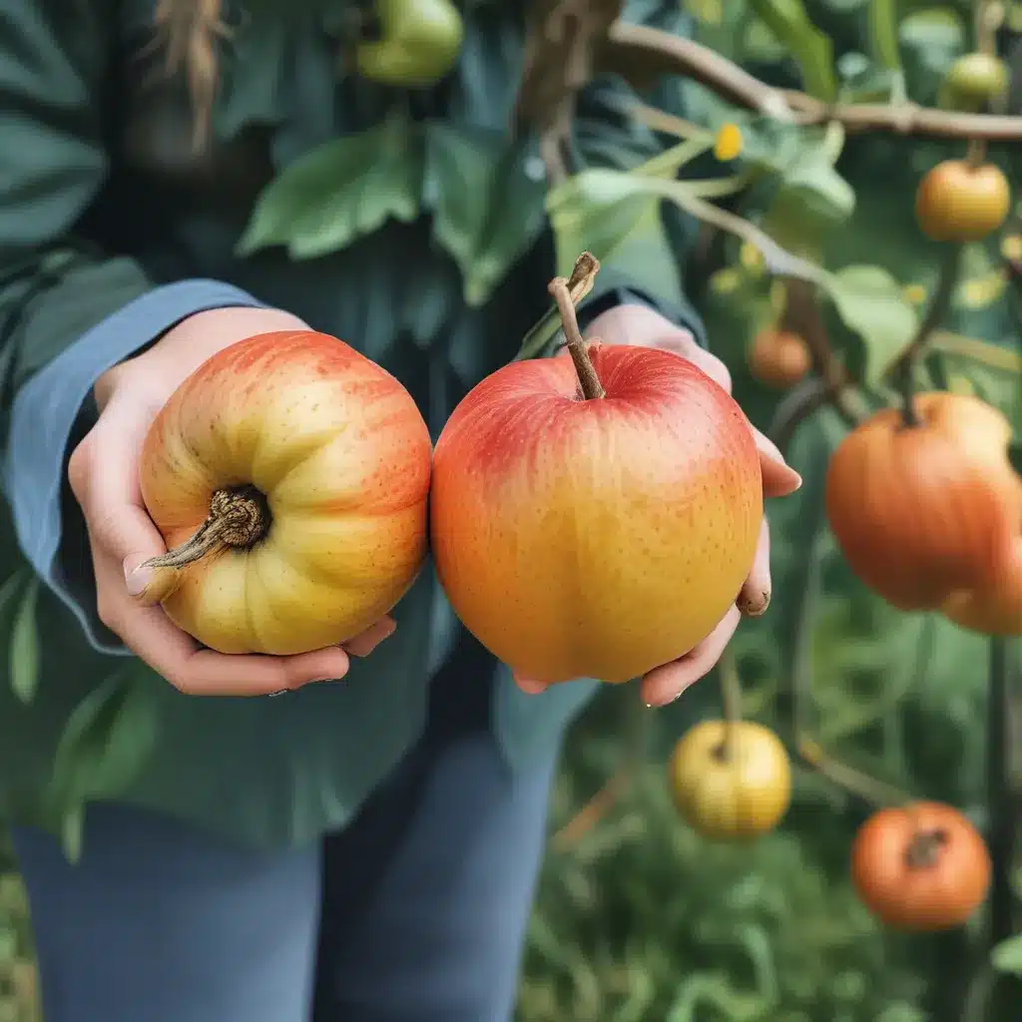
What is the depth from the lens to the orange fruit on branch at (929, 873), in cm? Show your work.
Edge pixels: (851, 866), (991, 866)
Physical size across the view ≈ 11.2 cm
Size in pixels = 991 - 851 = 140 px
Focal length ≈ 1090 px
Distance = focal length · physical size / size in pixels = 1090 · 11.2 / 140 = 87.2 cm
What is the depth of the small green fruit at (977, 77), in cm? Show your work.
Edge pixels: (945, 80), (1009, 80)
Physical size across the view ≈ 3.5 cm
Size in pixels = 1009 - 945 = 64 px
Distance = focal length · physical size / size in pixels = 1090 · 3.5 / 64 = 59.6 cm
